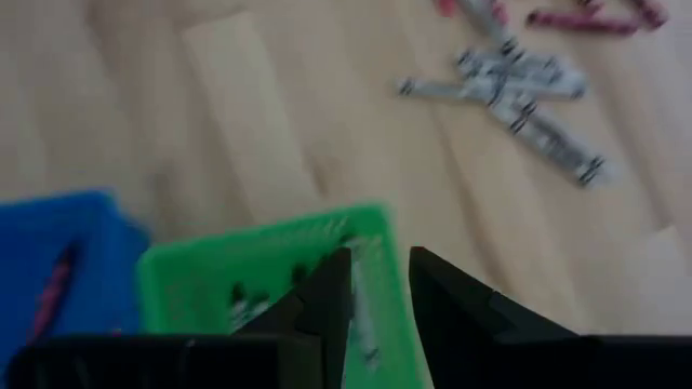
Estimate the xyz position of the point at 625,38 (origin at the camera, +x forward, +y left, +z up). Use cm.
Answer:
(25.6, -20.4, 11.7)

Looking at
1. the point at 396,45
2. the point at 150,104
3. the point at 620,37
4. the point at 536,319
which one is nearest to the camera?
the point at 536,319

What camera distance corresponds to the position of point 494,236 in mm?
230

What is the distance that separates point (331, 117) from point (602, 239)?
204mm

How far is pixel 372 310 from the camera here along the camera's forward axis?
0.203 m

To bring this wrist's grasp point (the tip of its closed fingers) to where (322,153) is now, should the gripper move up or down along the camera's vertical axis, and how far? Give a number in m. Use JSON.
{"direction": "up", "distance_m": 0.045}

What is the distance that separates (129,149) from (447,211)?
0.196 meters

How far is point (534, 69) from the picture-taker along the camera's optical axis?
0.236 metres

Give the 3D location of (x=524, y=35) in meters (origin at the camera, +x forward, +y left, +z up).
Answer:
(0.245, -0.124, 0.114)

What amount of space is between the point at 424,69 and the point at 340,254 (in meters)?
0.178

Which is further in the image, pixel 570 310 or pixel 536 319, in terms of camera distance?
pixel 570 310

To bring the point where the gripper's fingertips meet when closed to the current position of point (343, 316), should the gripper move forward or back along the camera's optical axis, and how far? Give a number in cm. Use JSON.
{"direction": "back", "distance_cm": 3.2}

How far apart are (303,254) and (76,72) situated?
0.556 feet

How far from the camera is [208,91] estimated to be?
0.696ft

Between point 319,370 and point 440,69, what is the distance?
0.728 feet

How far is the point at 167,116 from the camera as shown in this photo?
0.208m

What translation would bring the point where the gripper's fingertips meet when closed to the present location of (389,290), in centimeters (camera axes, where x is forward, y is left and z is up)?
(6.1, -0.9, -2.7)

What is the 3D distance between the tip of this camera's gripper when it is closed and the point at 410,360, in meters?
0.078

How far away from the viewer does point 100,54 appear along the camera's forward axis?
0.673 ft

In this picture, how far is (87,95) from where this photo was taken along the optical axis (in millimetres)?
202

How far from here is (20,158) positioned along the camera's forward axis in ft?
0.640

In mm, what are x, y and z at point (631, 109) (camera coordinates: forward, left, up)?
(252, -205, 63)

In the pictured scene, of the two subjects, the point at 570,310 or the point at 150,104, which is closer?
the point at 150,104

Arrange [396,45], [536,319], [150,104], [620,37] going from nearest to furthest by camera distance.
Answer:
[536,319]
[150,104]
[396,45]
[620,37]

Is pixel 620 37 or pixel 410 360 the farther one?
pixel 620 37

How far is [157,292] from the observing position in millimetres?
153

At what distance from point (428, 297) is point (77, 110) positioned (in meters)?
0.224
